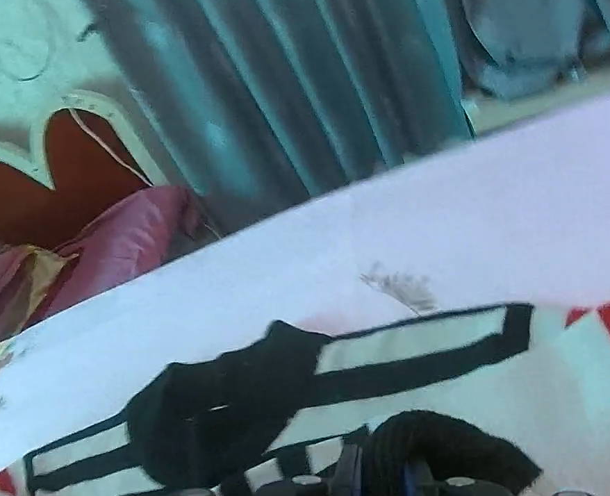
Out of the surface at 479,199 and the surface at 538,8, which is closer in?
The surface at 479,199.
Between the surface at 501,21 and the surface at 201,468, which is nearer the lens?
The surface at 201,468.
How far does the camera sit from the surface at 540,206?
Roughly 31.4 cm.
